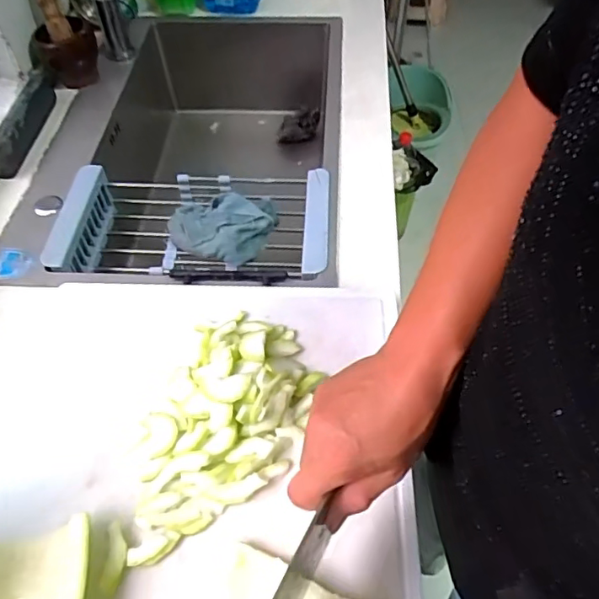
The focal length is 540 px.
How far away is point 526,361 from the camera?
0.854 ft

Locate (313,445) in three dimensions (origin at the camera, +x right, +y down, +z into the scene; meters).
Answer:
(0.009, 0.095, 0.356)

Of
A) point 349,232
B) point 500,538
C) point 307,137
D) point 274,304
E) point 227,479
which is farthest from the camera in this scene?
point 307,137

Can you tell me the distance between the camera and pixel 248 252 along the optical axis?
0.788m

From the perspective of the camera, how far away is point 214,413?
0.514 m

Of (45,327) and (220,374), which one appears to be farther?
(45,327)

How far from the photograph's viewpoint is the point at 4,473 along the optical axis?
0.510 metres

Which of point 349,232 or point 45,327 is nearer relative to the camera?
point 45,327

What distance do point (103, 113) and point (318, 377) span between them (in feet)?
2.098

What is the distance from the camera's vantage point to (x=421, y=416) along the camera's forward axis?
13.62 inches

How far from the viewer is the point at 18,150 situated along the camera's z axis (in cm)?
76.3

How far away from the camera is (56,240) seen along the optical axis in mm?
703

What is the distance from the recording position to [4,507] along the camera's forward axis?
48.6 cm

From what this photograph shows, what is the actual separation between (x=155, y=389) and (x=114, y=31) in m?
0.694

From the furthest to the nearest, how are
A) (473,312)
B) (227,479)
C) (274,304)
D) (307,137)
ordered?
(307,137) > (274,304) > (227,479) > (473,312)

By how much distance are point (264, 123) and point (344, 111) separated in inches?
12.84

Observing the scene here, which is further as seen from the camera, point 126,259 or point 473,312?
point 126,259

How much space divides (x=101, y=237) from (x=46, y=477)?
0.389 metres

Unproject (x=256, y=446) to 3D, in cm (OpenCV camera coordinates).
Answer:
(-4.0, 13.7, 50.7)

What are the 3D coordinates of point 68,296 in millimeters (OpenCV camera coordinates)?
(-270, -4, 634)

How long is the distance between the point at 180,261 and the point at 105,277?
0.471ft

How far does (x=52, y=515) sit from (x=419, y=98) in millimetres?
1605

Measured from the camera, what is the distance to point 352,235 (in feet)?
2.333
